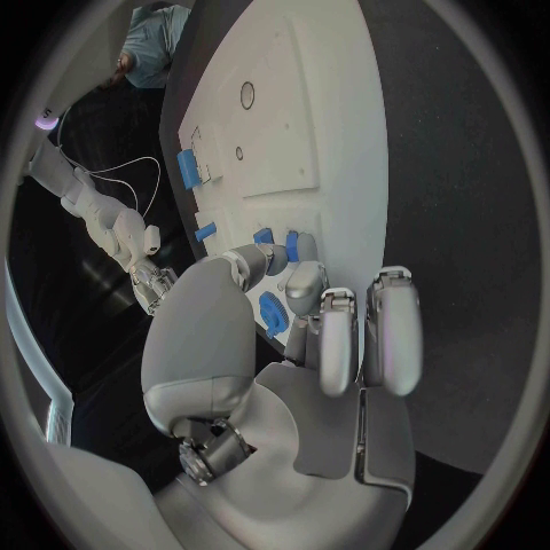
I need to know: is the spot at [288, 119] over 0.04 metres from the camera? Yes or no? Yes.
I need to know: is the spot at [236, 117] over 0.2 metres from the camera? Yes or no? No.
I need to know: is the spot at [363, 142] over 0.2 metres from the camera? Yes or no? No.
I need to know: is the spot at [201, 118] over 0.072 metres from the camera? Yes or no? Yes.
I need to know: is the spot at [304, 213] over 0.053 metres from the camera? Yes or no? Yes.
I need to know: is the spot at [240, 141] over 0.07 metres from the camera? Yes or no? Yes.
